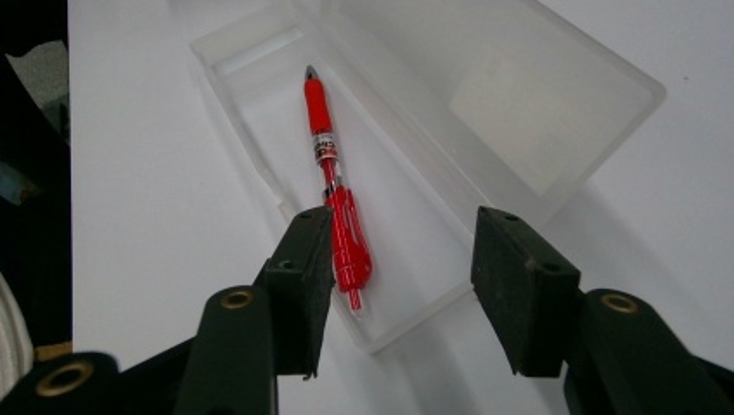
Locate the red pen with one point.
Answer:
[338,215]

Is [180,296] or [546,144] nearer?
[546,144]

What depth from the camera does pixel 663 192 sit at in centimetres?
16.9

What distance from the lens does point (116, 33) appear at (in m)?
0.281

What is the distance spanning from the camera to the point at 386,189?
0.188 metres

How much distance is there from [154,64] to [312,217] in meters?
0.231

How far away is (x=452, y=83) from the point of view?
0.160m

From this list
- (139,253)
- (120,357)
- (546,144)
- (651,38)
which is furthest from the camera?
(651,38)

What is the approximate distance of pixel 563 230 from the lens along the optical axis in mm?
167

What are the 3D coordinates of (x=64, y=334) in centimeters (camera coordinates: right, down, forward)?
(-20.9, 8.9, 25.9)

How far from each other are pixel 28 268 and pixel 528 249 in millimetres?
348

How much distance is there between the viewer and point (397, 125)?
20.6cm

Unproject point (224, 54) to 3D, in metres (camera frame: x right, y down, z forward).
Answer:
(-0.094, -0.101, 0.249)

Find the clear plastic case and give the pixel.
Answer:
(260,52)

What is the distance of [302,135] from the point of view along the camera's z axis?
211 millimetres

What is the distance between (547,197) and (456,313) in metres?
0.059

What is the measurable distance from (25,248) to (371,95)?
0.944ft

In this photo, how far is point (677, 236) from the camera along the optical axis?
0.160 m

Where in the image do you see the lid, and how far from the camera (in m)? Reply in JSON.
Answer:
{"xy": [520, 95], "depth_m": 0.133}

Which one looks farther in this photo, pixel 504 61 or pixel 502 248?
pixel 504 61
